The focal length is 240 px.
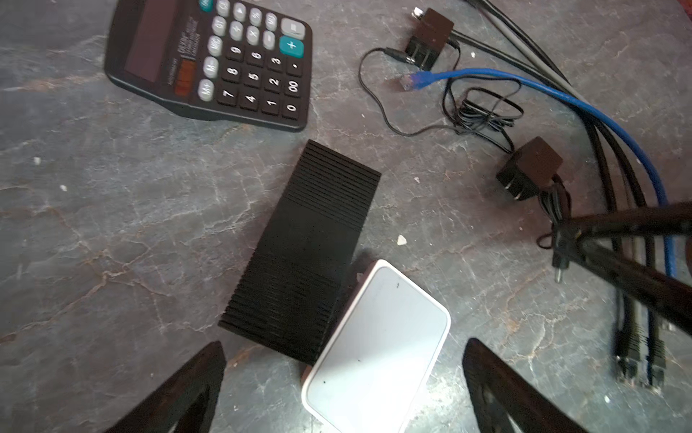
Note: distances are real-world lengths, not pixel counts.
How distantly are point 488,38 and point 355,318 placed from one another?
0.355 meters

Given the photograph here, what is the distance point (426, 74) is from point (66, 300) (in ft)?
1.086

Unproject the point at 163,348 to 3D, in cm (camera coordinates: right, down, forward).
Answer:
(-12.3, 8.5, 16.6)

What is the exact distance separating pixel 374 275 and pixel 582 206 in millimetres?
253

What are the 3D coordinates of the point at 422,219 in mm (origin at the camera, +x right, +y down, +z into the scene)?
(73, 4, 225)

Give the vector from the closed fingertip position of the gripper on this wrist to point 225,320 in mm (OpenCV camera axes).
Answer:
(-73, 11, 58)

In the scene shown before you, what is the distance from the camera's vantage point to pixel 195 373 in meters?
0.077

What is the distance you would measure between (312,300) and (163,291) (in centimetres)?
10.9

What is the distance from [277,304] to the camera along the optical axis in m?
0.161

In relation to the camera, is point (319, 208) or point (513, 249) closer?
point (319, 208)

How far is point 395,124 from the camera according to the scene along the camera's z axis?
0.248 meters

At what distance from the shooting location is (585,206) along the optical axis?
263 mm

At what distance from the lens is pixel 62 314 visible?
0.162 m

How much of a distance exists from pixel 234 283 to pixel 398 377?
0.133 meters

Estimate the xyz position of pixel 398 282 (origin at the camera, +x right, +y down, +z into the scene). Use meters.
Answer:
(0.041, 0.048, 0.183)

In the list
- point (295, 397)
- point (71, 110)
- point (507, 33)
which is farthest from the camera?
point (507, 33)

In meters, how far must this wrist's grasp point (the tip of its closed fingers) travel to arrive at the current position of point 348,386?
0.085

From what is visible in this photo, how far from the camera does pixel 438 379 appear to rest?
0.191m

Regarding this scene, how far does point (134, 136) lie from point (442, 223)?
10.77 inches

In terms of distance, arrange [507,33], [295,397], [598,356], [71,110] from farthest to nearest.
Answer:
[507,33] → [598,356] → [71,110] → [295,397]

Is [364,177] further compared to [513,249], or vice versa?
[513,249]

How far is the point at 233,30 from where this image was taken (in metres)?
0.216

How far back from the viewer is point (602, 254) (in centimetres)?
13.2

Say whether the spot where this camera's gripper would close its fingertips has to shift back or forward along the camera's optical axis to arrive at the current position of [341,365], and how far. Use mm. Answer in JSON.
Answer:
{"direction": "forward", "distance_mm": 68}

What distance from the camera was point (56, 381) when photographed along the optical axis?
0.500ft

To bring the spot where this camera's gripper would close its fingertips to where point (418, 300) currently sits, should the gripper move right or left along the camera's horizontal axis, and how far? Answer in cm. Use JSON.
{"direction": "right", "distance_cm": 5.7}

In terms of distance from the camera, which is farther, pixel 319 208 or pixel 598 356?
pixel 598 356
